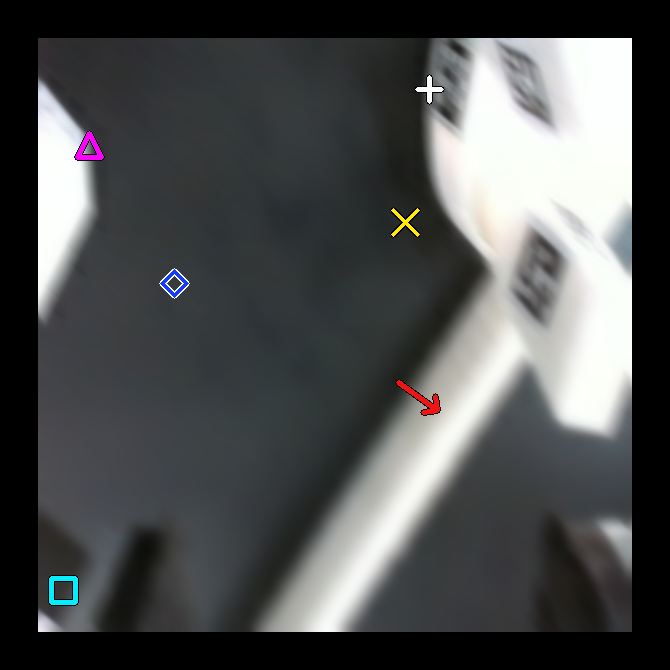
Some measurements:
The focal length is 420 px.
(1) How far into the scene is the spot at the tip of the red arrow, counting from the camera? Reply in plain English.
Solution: Somewhere near 255 mm.
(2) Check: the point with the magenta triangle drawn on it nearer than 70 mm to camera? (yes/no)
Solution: no
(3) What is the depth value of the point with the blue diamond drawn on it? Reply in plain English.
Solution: Estimated at 206 mm.
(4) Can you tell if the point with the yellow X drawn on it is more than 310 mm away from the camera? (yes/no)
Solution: no
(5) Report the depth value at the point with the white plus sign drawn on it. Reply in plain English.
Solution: It's 217 mm away.
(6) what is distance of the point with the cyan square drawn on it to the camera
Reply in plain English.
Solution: Maybe 234 mm.
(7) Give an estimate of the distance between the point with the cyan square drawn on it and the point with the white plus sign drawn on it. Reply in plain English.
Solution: Somewhere around 253 mm.
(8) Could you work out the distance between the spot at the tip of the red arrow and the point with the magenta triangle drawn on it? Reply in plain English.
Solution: 196 mm or so.
